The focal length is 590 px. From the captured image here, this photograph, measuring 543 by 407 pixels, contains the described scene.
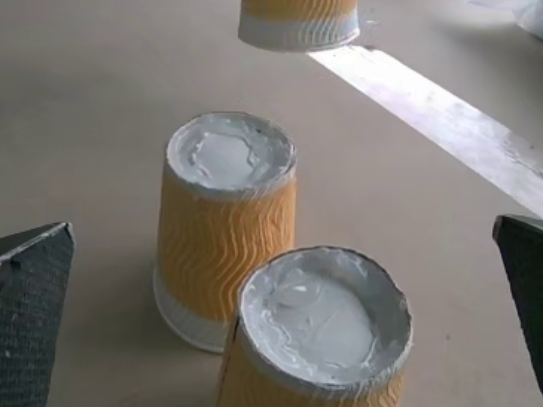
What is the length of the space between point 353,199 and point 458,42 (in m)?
0.24

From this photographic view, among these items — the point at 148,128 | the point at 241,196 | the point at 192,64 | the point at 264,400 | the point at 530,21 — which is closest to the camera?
the point at 264,400

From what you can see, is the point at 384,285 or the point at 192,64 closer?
the point at 384,285

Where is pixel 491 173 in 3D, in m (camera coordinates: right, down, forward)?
(0.134, -0.019, 0.367)

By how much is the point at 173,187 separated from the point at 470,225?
0.18 meters

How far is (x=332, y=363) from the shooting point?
6.64 inches

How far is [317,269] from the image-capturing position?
0.19 m

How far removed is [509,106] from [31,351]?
41.3 cm

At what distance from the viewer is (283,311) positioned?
0.589ft

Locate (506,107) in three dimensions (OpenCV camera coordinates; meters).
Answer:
(0.167, -0.069, 0.425)

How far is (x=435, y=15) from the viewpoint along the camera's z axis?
20.92 inches

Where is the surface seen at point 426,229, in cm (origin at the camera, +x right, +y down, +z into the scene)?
(8.3, 1.4, 32.4)

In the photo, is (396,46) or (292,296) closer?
(292,296)

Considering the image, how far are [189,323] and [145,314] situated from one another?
2.8 cm

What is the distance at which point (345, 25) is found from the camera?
0.34 m

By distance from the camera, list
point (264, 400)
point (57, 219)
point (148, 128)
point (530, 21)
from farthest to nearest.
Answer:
point (530, 21) > point (148, 128) > point (57, 219) > point (264, 400)

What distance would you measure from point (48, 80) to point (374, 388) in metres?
0.33

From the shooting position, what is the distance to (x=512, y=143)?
0.39 meters

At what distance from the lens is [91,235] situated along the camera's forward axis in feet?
0.98

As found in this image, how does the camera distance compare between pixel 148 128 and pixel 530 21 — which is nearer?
pixel 148 128

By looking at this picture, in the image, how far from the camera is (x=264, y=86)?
16.43 inches

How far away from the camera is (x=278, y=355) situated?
0.17 meters

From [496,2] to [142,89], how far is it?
1.044 ft
